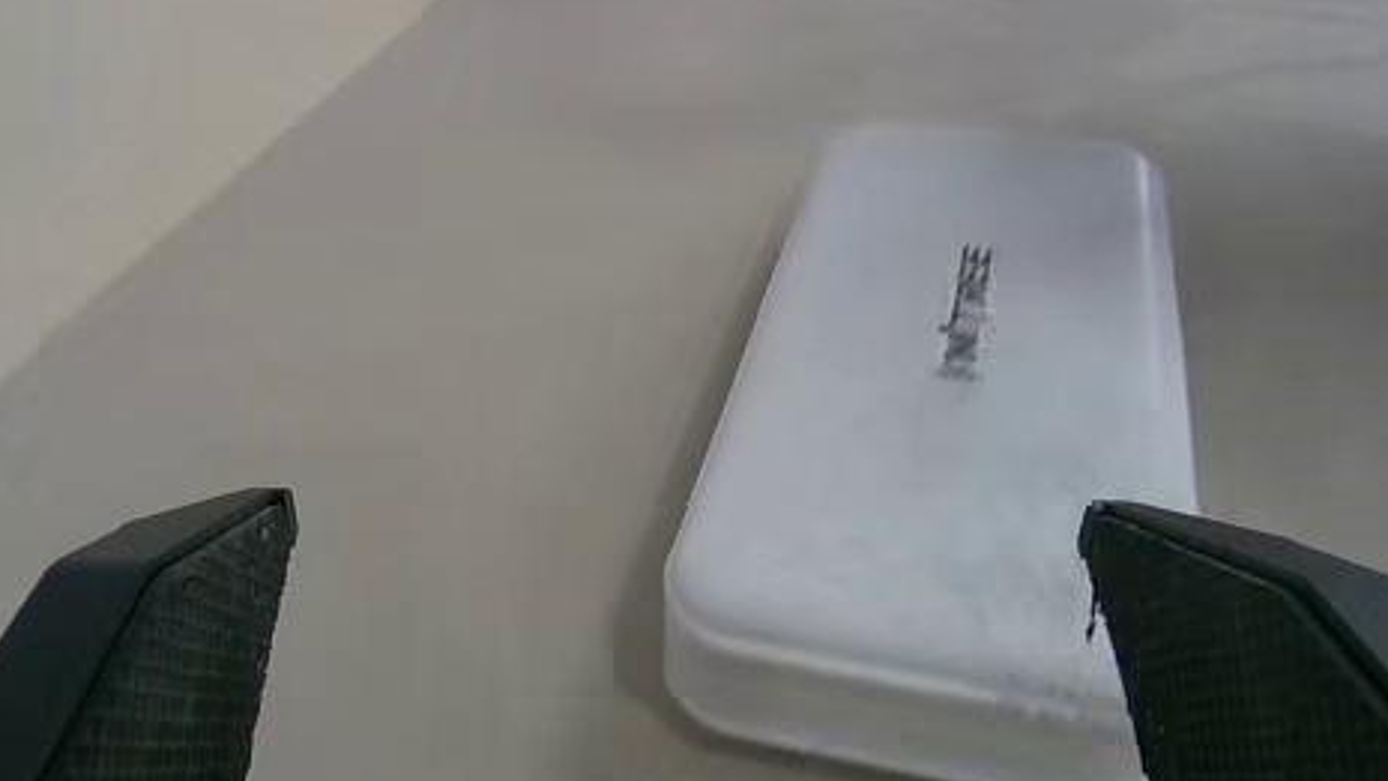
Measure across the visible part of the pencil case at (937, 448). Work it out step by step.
Physical span ≈ 8.4 cm
Edges: (725, 409), (1195, 496)
Span in the image = √((1195 - 725)² + (496 - 409)²) = 478 px
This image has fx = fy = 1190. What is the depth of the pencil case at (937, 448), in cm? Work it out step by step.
Depth = focal length × physical span / span in the image = 1190 × 8.4 / 478 = 20.9 cm
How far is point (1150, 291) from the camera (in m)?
0.247
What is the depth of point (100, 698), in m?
0.066
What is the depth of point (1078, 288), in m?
0.249
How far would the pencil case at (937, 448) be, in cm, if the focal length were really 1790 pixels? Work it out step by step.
Depth = focal length × physical span / span in the image = 1790 × 8.4 / 478 = 31.5 cm
